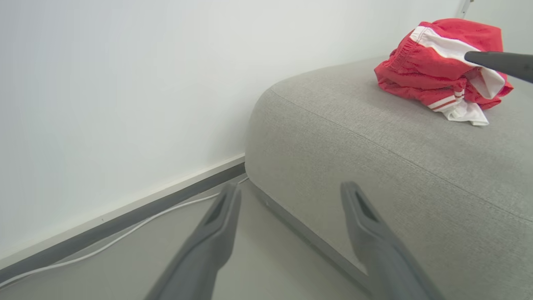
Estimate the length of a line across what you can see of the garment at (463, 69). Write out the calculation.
True size ≈ 18.5 cm
Endpoints: (401, 41), (510, 90)
Apparent size = √((510 - 401)² + (90 - 41)²) = 120 px
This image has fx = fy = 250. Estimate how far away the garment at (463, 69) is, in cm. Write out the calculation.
Distance = focal length × true size / apparent size = 250 × 18.5 / 120 = 38.5 cm
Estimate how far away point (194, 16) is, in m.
0.461
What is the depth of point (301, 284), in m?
0.535
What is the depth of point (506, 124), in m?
0.410
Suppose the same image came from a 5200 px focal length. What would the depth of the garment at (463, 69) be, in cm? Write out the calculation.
Distance = focal length × true size / apparent size = 5200 × 18.5 / 120 = 801.7 cm
